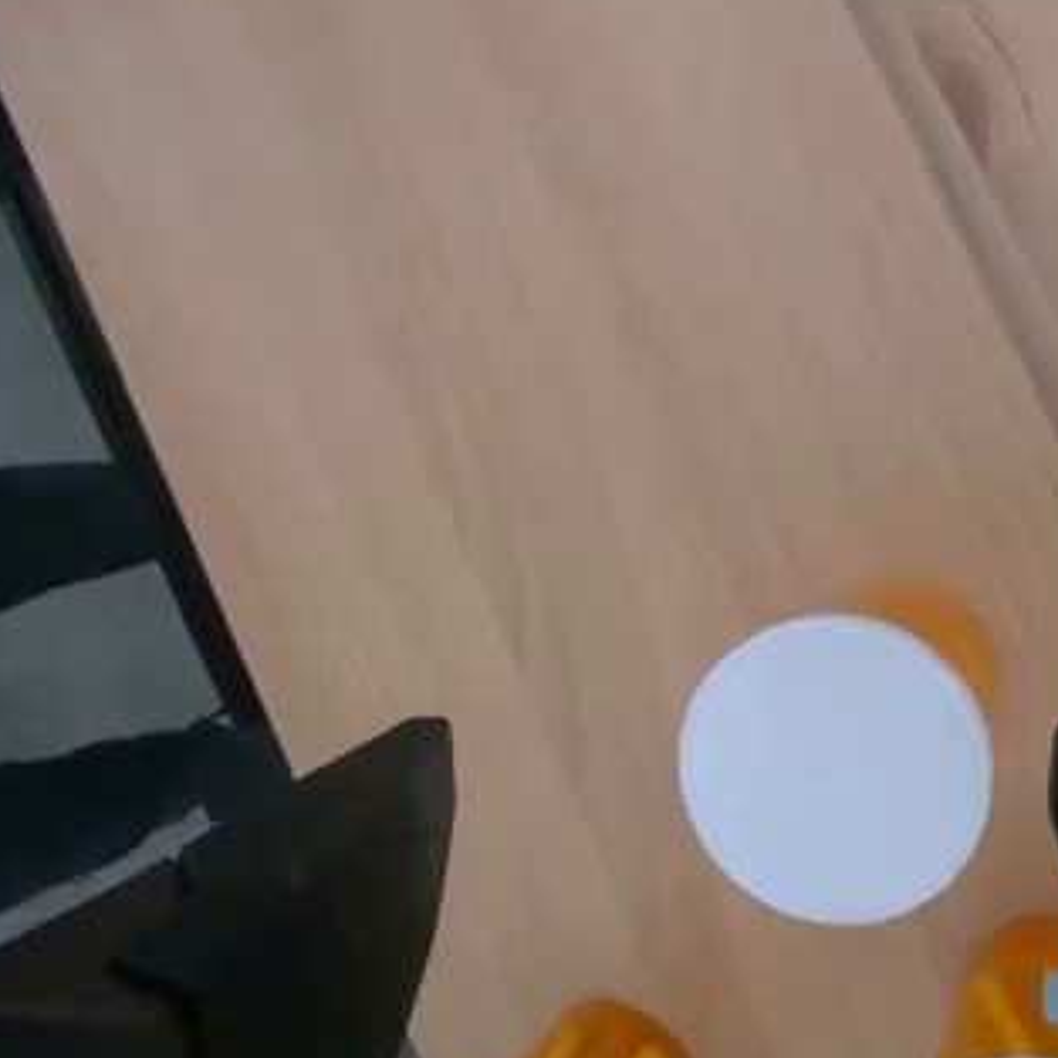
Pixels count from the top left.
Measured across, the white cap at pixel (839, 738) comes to 0.044 meters.
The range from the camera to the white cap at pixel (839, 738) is 0.155 meters.
